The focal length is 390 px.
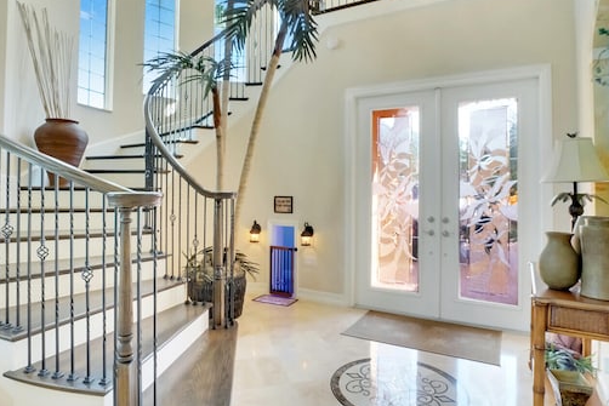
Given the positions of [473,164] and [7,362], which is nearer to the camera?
[7,362]

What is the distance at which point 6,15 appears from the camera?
3100 mm

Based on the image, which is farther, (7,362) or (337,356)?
(337,356)

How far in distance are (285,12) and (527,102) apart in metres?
2.22

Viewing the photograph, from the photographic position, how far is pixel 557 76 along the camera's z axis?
3209 millimetres

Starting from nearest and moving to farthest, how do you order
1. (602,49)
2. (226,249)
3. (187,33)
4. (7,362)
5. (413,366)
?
1. (7,362)
2. (602,49)
3. (413,366)
4. (226,249)
5. (187,33)

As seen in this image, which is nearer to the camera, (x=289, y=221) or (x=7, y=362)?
(x=7, y=362)

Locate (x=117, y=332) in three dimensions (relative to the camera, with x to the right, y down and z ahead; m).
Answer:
(-0.74, 0.51, 1.53)

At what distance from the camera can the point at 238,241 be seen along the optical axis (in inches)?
183

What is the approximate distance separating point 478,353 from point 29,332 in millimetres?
2945

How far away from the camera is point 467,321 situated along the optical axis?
3641mm

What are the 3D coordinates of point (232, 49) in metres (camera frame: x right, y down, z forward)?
(-0.64, -1.37, 3.39)

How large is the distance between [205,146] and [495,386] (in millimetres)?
3647

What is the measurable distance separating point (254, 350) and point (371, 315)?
1.39 meters

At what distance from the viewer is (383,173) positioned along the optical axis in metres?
4.03

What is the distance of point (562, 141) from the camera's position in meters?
2.08

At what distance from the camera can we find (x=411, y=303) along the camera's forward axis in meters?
3.89

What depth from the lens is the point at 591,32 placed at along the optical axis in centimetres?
231

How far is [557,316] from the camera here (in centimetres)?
179

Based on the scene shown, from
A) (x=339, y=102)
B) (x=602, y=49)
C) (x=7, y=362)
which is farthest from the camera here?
(x=339, y=102)

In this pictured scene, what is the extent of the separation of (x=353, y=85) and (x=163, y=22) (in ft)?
10.4

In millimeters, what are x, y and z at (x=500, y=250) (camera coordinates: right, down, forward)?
(1757, 422, 3514)

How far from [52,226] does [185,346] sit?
127 centimetres
